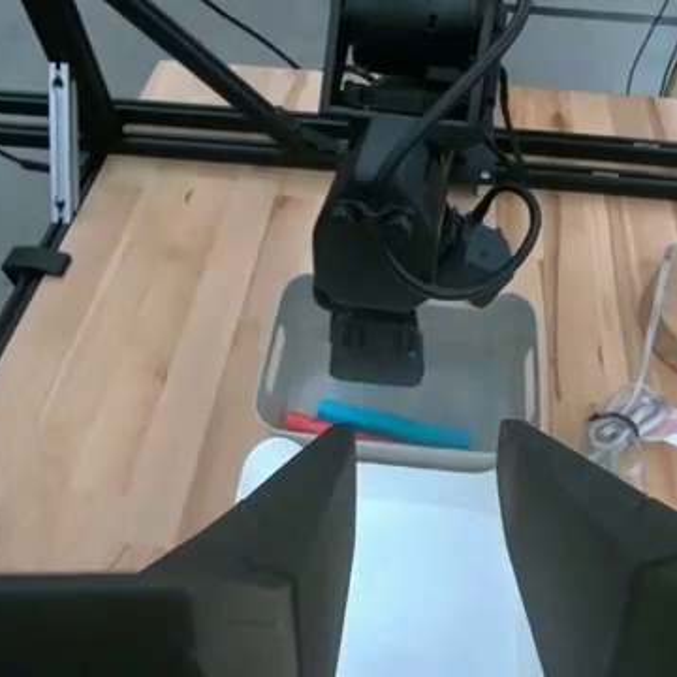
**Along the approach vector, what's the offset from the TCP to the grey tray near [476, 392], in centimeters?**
36.2 cm

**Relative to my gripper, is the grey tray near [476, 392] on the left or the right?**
right

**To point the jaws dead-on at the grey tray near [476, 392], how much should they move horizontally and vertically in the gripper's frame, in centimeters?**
right 7.4 cm; down 16.0 cm

